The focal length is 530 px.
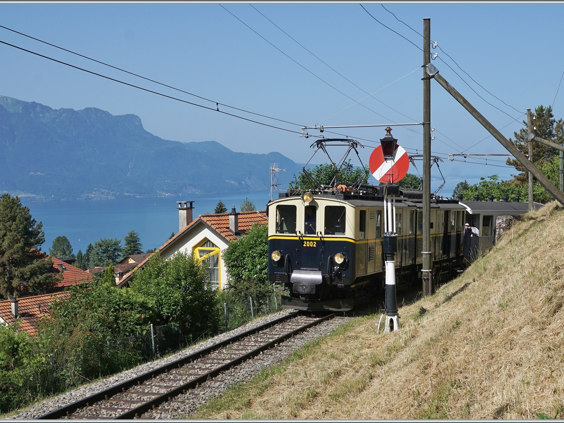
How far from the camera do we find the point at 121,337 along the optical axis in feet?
41.4

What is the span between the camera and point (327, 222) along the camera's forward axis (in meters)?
13.7

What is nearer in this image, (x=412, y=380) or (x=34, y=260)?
(x=412, y=380)

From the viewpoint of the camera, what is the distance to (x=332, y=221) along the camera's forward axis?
13.7 metres

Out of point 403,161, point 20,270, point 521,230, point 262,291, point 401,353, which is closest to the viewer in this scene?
point 401,353

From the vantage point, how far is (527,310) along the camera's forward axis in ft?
22.9

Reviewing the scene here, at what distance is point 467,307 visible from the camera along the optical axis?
910cm

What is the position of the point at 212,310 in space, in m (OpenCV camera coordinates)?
(-2.18, 3.09, 16.60)

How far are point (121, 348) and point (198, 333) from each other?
386 centimetres

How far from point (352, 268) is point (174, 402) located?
6631 millimetres

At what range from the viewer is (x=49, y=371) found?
10.5 meters

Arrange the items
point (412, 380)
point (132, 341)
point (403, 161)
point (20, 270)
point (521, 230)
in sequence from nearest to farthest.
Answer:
point (412, 380) → point (403, 161) → point (132, 341) → point (521, 230) → point (20, 270)

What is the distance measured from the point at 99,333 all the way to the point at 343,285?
607 cm

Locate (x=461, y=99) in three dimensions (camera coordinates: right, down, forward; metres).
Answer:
(4.43, -2.76, 13.26)

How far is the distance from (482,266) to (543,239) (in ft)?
11.8

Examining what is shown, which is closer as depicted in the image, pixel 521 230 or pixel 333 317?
pixel 333 317

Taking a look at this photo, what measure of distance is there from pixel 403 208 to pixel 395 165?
17.4ft

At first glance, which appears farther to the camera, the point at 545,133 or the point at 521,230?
the point at 545,133

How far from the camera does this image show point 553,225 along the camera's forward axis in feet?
39.8

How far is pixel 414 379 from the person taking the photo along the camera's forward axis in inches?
259

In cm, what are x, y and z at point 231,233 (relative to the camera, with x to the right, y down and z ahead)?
(-250, 108, 2600)

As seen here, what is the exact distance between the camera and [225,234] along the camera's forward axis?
25537 millimetres

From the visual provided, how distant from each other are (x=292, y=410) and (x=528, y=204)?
82.4 feet
